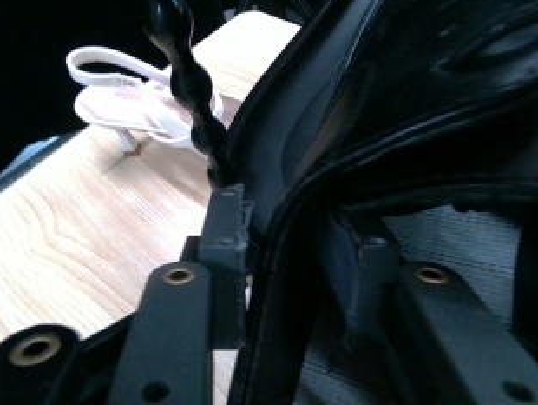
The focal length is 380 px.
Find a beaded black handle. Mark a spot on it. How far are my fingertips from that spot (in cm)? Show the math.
Where the fingertips would meet: at (282, 218), depth ≈ 11.2 cm
Beaded black handle: at (190, 84), depth ≈ 14.1 cm
Forward = object depth - fingertip depth = 14.1 - 11.2 = 2.9 cm
Right of the fingertips ≈ -3.2 cm
Down from the fingertips ≈ -4.8 cm
Straight-line distance = √(forward² + right² + down²) = √(2.9² + (-3.2)² + (-4.8)²) = 6.5 cm
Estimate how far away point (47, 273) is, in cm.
31.5
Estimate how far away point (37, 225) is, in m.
0.345
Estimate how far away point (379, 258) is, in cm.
7.3
